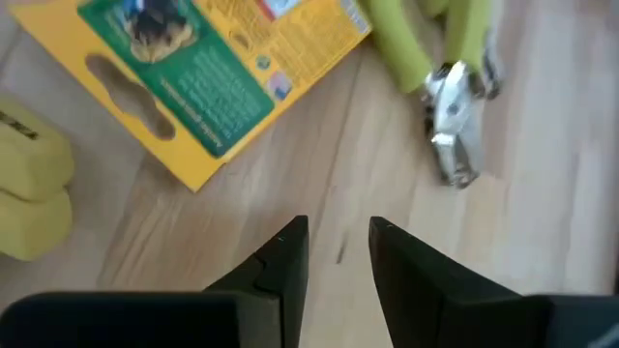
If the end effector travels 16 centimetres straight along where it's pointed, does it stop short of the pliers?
no
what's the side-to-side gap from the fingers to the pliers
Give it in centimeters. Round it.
7 right
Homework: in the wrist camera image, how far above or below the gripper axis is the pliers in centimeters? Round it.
4 up
